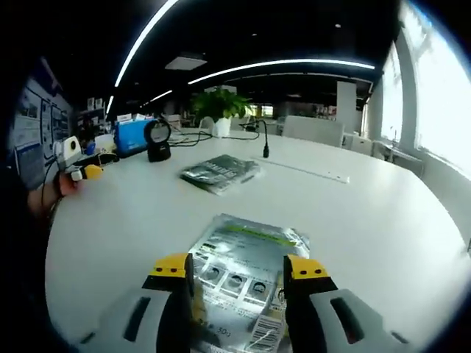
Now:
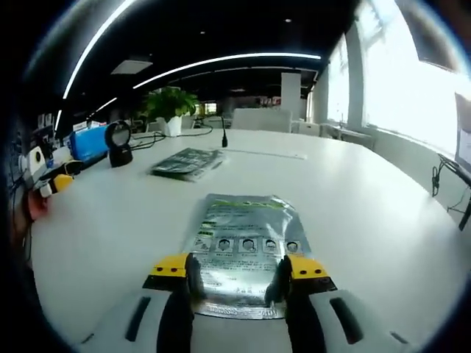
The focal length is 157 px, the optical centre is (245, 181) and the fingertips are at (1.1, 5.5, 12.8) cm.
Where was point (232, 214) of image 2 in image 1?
[235, 243]
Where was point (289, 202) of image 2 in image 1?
[307, 239]
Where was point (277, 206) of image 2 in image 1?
[288, 243]
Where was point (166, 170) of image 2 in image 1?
[193, 177]
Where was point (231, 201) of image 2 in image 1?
[241, 228]
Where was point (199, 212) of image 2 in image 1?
[207, 232]
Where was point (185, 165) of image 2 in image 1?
[213, 175]
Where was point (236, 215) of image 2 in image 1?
[239, 245]
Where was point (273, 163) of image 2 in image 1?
[309, 183]
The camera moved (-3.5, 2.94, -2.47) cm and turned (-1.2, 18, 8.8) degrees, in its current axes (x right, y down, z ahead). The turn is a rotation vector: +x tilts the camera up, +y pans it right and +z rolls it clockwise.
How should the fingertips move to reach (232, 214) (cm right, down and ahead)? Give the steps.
In image 1: (235, 243)
Lens distortion: small
Corrected for the turn = (235, 243) rotated by (1.2, -18, -8.8) degrees = (194, 248)
Parallax in x = 194 - 232 = -38 px
Pixels from centre = 194 - 245 = -51 px
Depth = (focal length * move right - pixels from centre * move ahead) / parallax = (157 * (-3.5) - (-51) * (-2.47)) / (-38) = (-549.5 - 125.97) / (-38) = -675.47 / (-38) = 17.8 cm
Right of the camera = (x - centre x) * depth / focal length = (232 - 245) * 17.8 / 157 = -1.5 cm
Down from the camera = (y - centre y) * depth / focal length = (214 - 181) * 17.8 / 157 = 3.7 cm
From the fingertips = (right, down, depth) - fingertips = (-1.5, 3.7, 17.8) - (1.1, 5.5, 12.8) = (-2.6, -1.8, 5.0) cm
Between the fingers? no
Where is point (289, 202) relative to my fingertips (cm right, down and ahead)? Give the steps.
In image 1: (307, 239)
Lens distortion: too large to triangulate
Depth by eye ~ 20.8 cm
Right of the camera ~ 6.0 cm
Down from the camera ~ 2.9 cm
From the fingertips = (right, down, depth) - fingertips = (6.0, 2.9, 20.8) - (1.1, 5.5, 12.8) = (4.9, -2.6, 8.0) cm
Between the fingers? no
